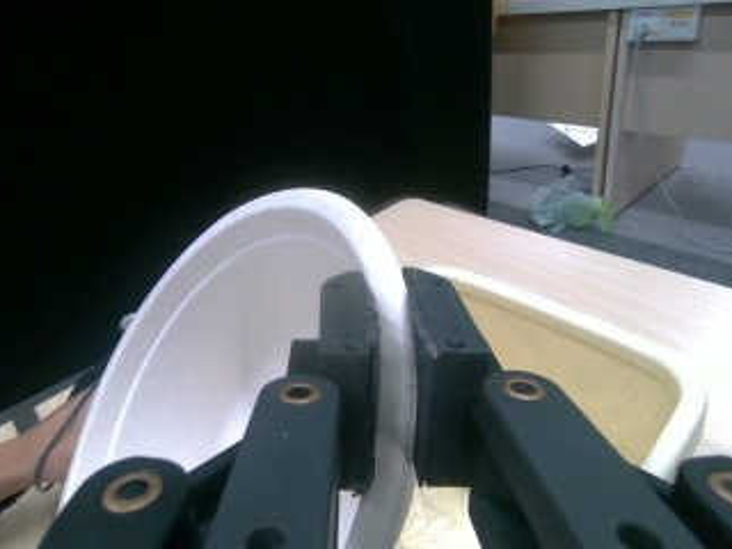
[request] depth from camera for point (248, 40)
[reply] 0.915 m
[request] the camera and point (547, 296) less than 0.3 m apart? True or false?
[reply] false
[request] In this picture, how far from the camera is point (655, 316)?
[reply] 0.447 m
